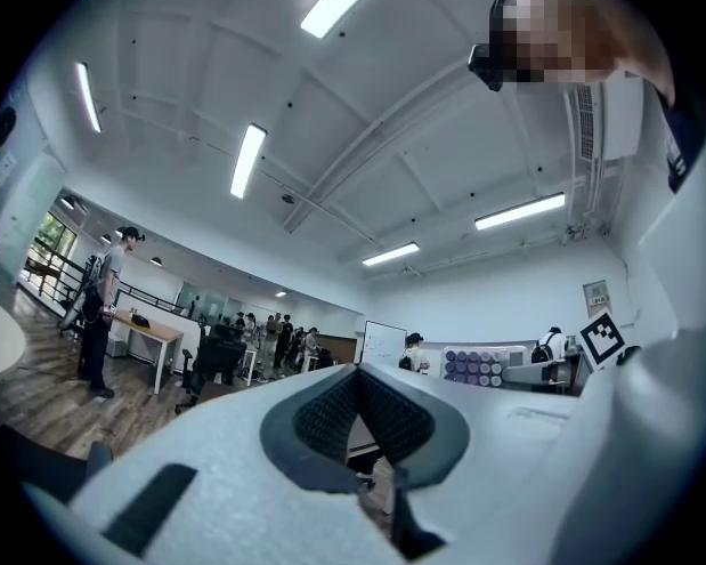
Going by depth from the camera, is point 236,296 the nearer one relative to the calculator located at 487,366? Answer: no
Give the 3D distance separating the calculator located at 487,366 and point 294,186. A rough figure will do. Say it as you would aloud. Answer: three hundred thirty-two centimetres
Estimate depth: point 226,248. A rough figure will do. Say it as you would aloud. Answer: two hundred eighty-two centimetres
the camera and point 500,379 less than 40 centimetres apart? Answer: yes
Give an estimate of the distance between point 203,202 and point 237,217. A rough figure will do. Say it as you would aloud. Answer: seventy-six centimetres
